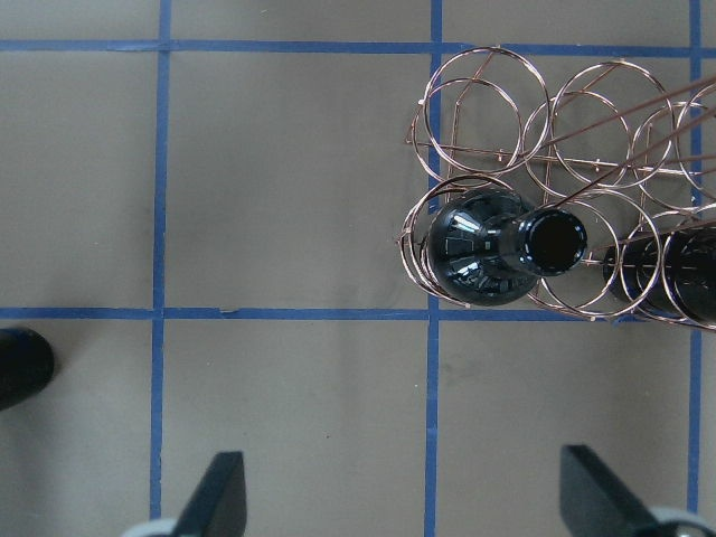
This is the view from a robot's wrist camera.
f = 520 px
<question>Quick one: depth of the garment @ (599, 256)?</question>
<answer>I can't spot any garment.</answer>
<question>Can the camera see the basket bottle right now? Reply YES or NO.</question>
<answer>YES</answer>
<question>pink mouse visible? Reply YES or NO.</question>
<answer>NO</answer>
